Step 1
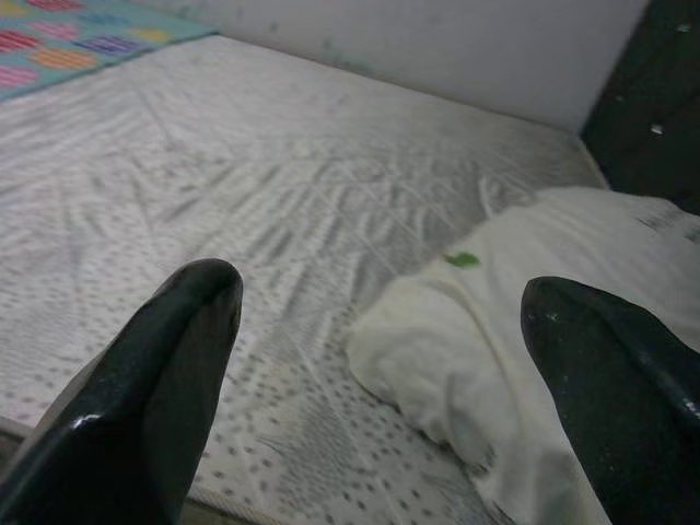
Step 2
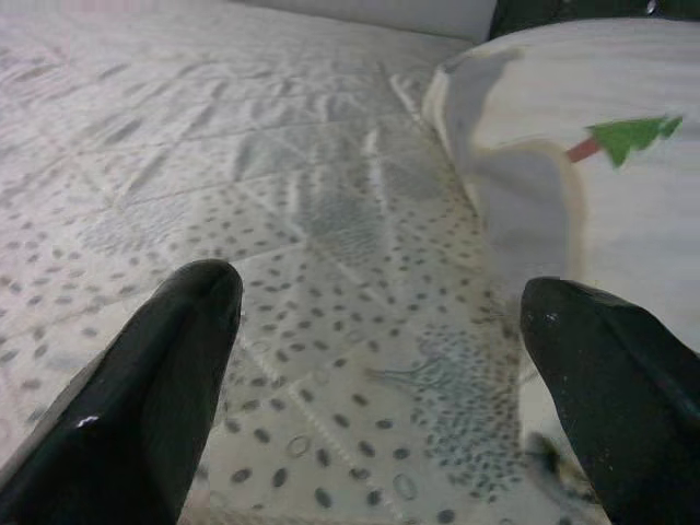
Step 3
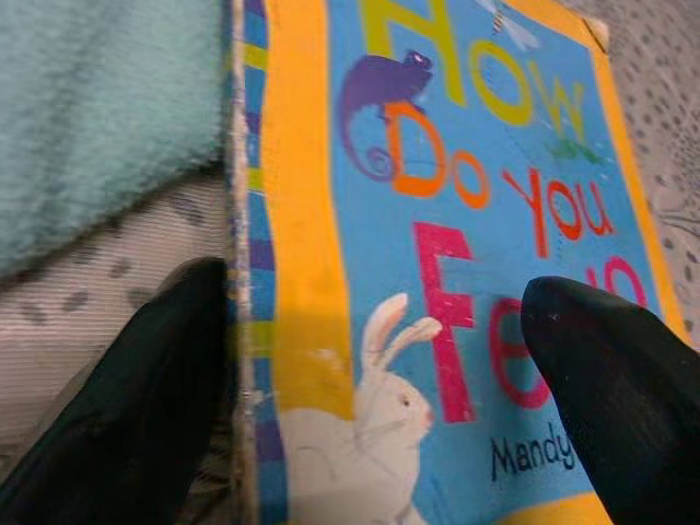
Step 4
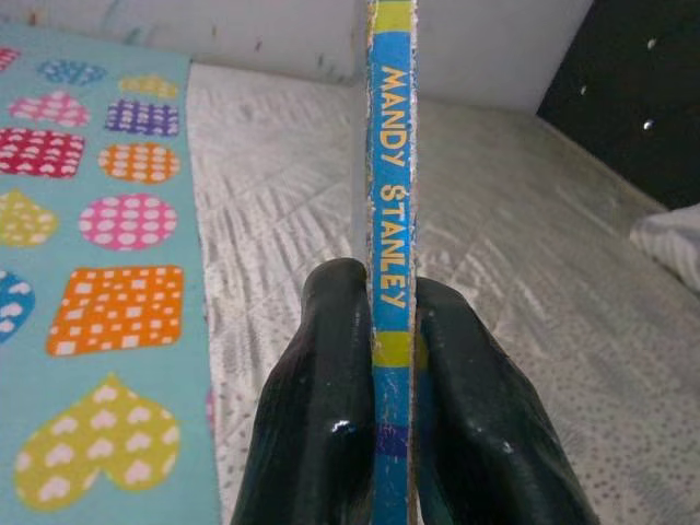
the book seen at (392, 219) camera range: 7.4 centimetres
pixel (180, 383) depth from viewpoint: 45.5 centimetres
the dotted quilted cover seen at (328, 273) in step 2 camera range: 30.7 centimetres
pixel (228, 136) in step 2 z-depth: 46.7 centimetres
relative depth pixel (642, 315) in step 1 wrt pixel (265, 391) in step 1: -36.3 centimetres
